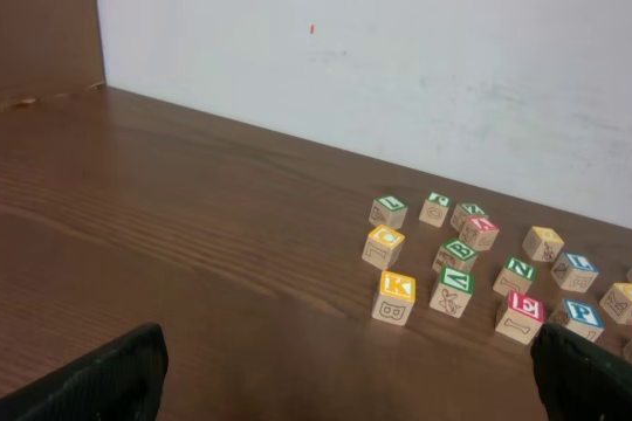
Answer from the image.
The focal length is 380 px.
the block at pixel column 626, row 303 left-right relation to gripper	Right
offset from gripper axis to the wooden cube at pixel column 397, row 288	4 cm to the right, then 13 cm down
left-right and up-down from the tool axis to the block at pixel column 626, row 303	28 cm to the right, then 18 cm down
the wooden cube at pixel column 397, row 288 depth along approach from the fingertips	19 cm
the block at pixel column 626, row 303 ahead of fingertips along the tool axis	23 cm
